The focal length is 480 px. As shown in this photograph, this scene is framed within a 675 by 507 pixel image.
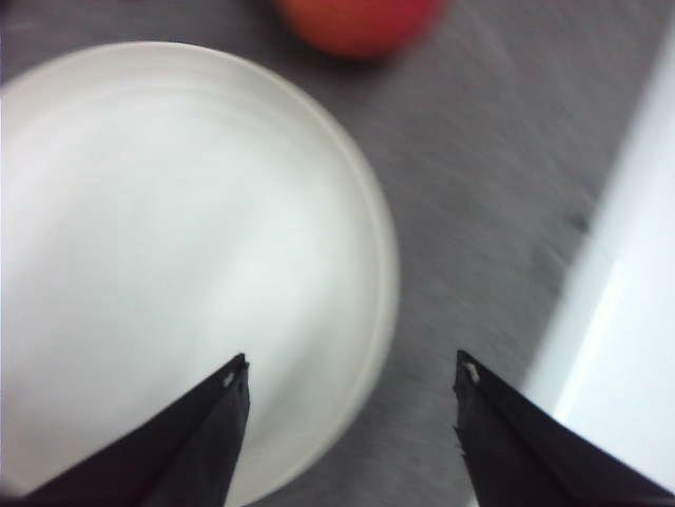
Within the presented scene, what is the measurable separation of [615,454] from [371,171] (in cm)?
16.7

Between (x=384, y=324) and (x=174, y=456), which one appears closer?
(x=174, y=456)

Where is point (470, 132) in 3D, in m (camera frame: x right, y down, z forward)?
(0.059, -0.060, 0.238)

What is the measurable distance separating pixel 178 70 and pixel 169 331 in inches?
4.67

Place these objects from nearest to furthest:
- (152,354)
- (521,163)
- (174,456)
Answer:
(174,456) → (152,354) → (521,163)

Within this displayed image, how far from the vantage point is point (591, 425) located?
213mm

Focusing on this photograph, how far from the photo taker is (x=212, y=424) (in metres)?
0.097

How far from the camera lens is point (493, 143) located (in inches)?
9.34

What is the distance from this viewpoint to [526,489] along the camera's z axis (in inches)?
3.30

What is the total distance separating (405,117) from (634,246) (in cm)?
12.5

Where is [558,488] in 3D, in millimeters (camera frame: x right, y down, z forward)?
(32, 36, 73)

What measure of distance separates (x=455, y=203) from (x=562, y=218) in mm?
52

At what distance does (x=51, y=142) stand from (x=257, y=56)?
0.347ft

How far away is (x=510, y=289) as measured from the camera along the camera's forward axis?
22.4 centimetres

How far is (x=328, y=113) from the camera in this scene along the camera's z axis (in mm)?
240

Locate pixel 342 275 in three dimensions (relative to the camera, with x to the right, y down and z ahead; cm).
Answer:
(-0.4, 1.0, 21.9)

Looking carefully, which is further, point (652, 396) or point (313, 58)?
point (313, 58)

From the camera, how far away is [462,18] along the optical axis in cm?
24.7

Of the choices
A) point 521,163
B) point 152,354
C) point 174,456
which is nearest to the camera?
point 174,456

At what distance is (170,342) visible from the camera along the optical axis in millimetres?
213

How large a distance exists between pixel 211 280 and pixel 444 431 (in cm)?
12.5

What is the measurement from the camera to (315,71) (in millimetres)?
243

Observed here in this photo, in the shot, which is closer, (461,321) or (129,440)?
(129,440)
